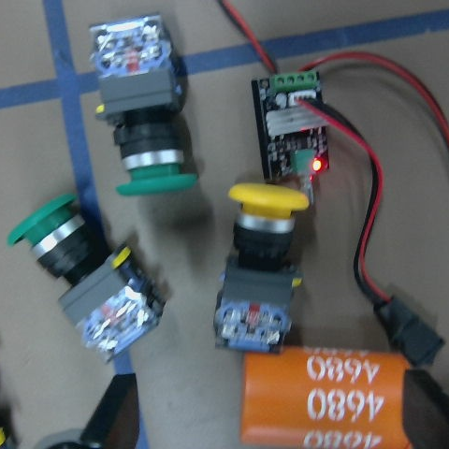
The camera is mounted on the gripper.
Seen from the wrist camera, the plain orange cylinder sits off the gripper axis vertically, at 24 mm down.
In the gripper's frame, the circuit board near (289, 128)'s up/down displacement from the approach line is 99 mm up.
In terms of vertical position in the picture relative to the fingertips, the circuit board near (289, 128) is further up.
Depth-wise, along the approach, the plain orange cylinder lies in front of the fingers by 35 mm.
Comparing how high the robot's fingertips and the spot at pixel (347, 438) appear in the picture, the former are higher.
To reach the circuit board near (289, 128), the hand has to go right.
